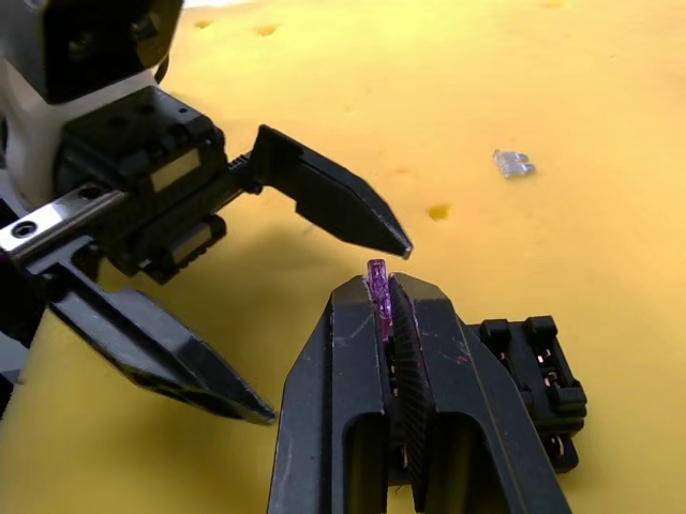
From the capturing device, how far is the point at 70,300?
11.1 centimetres

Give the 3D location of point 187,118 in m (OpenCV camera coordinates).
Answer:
(-0.053, -0.044, 0.140)

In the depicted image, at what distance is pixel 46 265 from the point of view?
0.110 meters

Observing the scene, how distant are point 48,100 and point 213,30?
0.280m

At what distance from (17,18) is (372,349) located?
0.384ft

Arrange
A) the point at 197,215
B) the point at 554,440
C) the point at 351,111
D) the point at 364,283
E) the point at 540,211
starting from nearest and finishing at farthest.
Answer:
the point at 364,283 → the point at 554,440 → the point at 197,215 → the point at 540,211 → the point at 351,111

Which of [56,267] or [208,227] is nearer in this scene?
[56,267]

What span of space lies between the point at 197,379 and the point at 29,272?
53 millimetres

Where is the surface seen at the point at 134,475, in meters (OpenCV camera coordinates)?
(-0.065, 0.070, 0.128)

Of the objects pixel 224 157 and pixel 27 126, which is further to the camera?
pixel 224 157

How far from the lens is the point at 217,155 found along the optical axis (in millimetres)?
152

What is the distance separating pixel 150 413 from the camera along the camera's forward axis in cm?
14.1

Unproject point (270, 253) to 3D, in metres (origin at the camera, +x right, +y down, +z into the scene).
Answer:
(-0.033, 0.001, 0.186)

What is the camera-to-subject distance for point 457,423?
60mm

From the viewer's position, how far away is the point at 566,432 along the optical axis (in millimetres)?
123

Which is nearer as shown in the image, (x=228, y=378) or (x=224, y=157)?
(x=228, y=378)

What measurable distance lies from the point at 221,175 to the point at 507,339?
0.384ft

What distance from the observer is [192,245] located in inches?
6.27

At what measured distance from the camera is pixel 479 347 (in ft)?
0.233

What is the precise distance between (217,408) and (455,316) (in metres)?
0.069

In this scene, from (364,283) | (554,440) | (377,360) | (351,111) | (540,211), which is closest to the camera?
(377,360)

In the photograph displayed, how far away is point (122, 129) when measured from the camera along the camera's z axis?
131 mm
